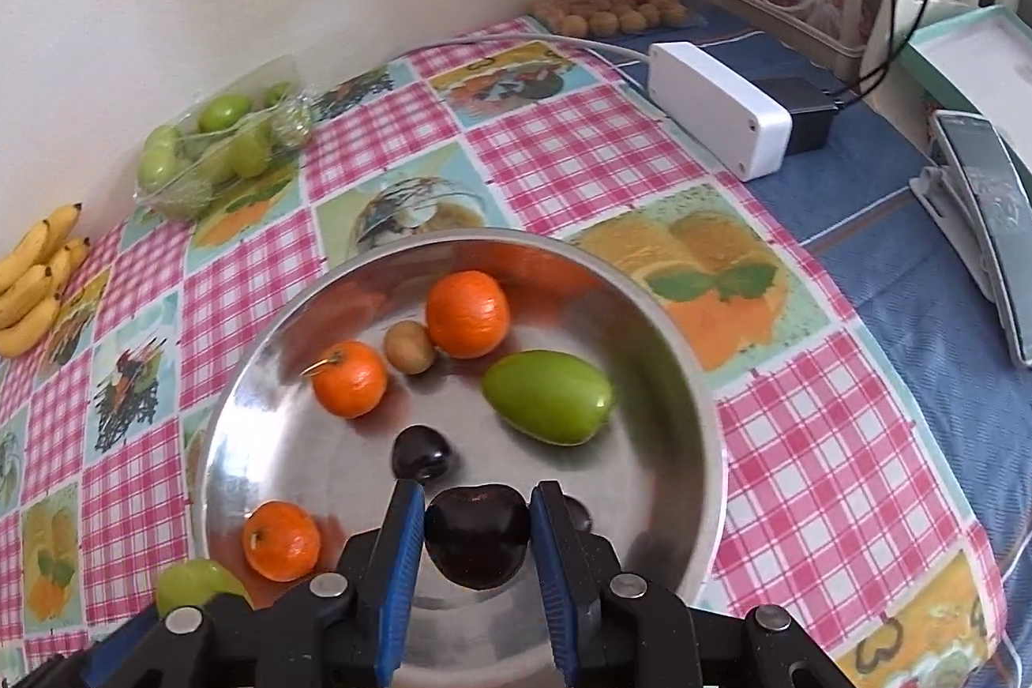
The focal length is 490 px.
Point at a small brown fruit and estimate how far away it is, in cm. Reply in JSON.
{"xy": [410, 347], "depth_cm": 22.5}
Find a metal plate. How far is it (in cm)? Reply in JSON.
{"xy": [669, 355], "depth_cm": 17.8}
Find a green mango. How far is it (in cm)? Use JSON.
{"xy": [548, 396], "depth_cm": 18.5}
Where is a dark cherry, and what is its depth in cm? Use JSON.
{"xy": [479, 536], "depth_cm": 11.8}
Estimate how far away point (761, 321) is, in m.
0.204
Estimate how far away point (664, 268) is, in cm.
23.3
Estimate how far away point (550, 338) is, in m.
0.228
